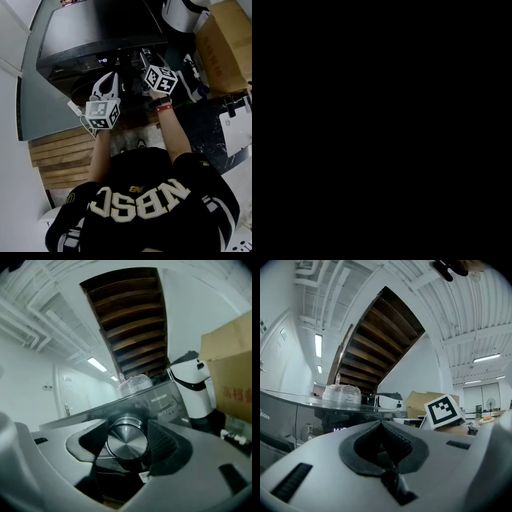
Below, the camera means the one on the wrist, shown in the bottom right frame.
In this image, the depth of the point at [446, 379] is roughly 175.8 cm.
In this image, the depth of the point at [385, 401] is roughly 127.0 cm.
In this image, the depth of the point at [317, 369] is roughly 300.9 cm.
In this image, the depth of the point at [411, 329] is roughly 130.5 cm.
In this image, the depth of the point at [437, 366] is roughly 124.8 cm.
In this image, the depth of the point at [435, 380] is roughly 125.1 cm.
